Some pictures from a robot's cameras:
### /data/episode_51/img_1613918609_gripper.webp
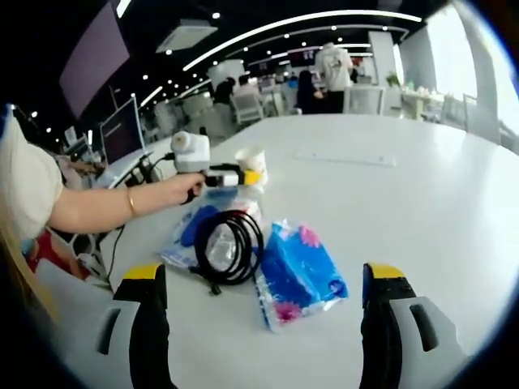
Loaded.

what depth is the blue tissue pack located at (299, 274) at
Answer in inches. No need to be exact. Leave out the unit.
7

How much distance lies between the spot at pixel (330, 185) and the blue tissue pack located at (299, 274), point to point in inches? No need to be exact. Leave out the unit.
9

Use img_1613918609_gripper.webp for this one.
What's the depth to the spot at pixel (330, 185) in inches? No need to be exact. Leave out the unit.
14

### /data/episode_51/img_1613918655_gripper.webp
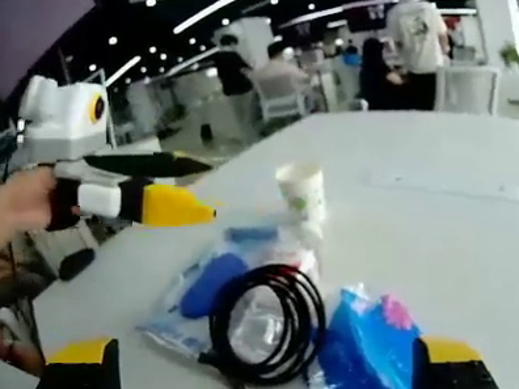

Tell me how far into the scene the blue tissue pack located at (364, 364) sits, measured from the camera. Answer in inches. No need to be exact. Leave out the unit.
6

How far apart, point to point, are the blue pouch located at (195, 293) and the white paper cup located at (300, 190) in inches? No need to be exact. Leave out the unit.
7

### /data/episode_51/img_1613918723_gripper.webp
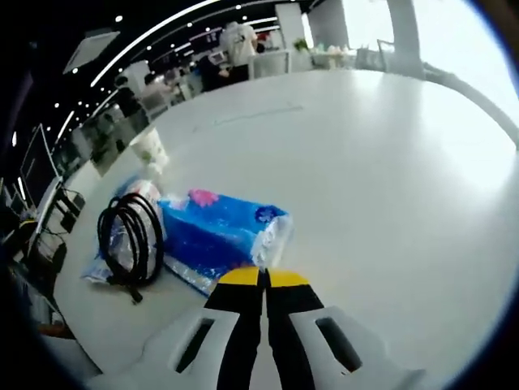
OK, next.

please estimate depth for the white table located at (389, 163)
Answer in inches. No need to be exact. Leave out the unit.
7

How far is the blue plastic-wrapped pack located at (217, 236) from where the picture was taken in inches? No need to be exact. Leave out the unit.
5

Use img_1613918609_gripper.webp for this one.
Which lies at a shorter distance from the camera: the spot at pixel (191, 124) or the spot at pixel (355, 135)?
spot at pixel (355, 135)

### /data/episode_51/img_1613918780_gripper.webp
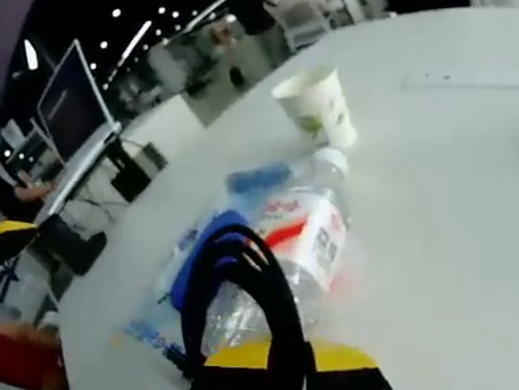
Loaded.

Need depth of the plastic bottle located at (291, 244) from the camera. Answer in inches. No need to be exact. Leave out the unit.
6

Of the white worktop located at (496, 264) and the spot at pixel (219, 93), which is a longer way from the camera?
spot at pixel (219, 93)

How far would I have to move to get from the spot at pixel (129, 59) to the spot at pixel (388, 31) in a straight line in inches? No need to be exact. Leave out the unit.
199

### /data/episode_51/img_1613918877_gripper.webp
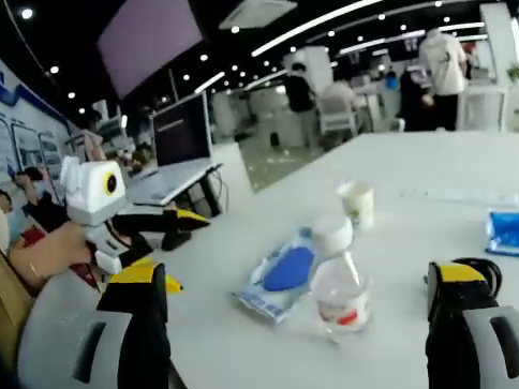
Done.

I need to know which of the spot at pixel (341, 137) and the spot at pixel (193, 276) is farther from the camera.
spot at pixel (341, 137)

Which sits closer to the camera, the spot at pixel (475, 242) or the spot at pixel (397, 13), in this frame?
spot at pixel (475, 242)

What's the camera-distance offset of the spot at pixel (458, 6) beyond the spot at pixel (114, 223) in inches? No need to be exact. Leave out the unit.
73

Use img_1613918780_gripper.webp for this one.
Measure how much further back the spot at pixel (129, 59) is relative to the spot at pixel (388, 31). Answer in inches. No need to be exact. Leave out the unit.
147

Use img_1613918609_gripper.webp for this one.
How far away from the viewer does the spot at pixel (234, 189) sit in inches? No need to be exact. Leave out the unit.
15

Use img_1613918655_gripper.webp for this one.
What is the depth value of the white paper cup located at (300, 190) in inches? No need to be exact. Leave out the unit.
15

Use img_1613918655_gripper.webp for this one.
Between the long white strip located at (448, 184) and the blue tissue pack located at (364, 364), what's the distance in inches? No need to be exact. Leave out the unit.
14

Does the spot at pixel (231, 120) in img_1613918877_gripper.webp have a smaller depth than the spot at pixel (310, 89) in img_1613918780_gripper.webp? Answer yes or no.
No

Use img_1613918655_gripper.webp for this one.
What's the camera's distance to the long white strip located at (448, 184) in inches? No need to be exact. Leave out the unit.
15

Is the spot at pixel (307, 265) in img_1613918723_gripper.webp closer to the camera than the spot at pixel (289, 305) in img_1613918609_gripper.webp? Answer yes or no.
Yes

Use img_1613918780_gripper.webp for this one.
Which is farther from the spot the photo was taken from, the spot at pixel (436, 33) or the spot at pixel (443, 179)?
spot at pixel (436, 33)

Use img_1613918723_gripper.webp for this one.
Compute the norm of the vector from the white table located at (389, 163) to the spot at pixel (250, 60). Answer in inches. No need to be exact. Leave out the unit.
55

